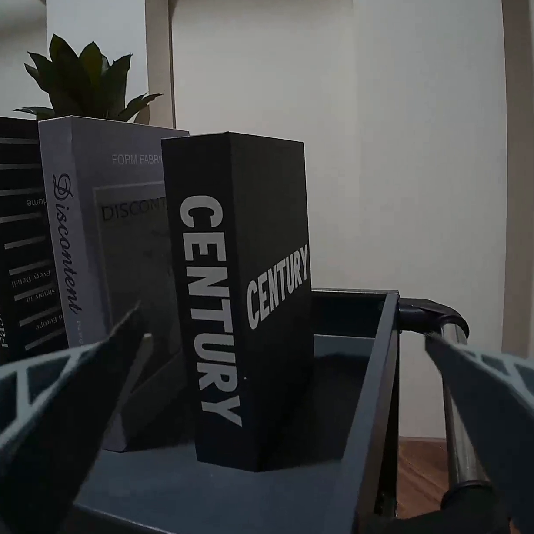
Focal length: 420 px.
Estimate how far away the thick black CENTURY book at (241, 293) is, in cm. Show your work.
True size ≈ 21.5 cm
Opposite edges: (231, 133), (253, 470)
Apparent size = √((253 - 231)² + (470 - 133)²) = 338 px
Distance from the camera = focal length × true size / apparent size = 420 × 21.5 / 338 = 26.7 cm
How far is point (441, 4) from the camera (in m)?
1.35
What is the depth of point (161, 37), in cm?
169.8
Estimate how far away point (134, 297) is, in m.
0.31
